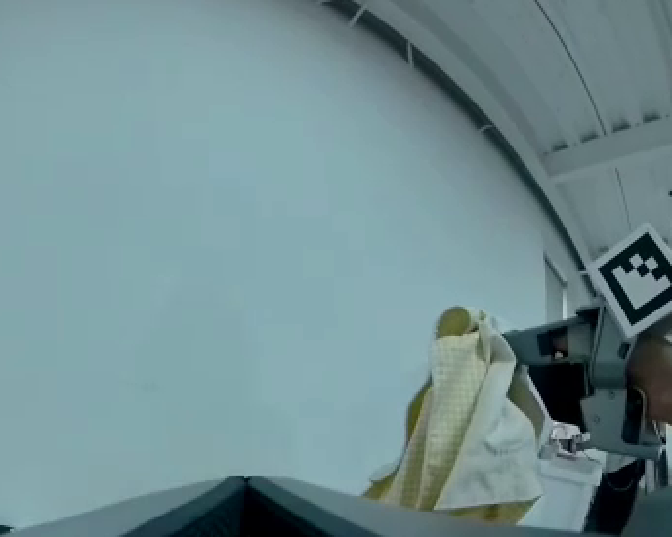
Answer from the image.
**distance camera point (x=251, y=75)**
Point (x=251, y=75) has a depth from the camera of 85.2 centimetres.

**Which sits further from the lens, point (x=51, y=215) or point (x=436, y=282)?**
Of point (x=436, y=282) and point (x=51, y=215), the camera is farther from point (x=436, y=282).

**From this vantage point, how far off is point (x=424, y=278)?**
Looking through the camera, point (x=424, y=278) is about 112.9 centimetres away.

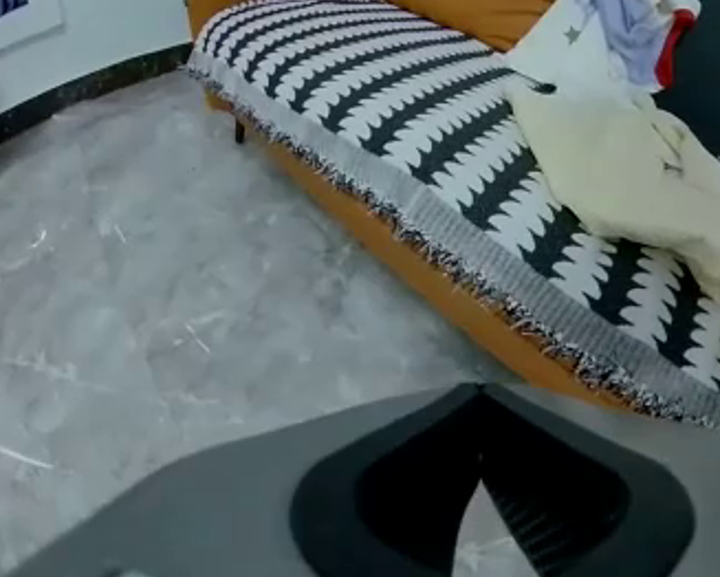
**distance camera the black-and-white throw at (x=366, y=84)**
The black-and-white throw at (x=366, y=84) has a depth from the camera of 34.6 centimetres.

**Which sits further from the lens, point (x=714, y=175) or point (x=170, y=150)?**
Of point (x=170, y=150) and point (x=714, y=175), the camera is farther from point (x=170, y=150).

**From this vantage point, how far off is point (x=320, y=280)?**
Looking through the camera, point (x=320, y=280) is about 63.7 centimetres away.

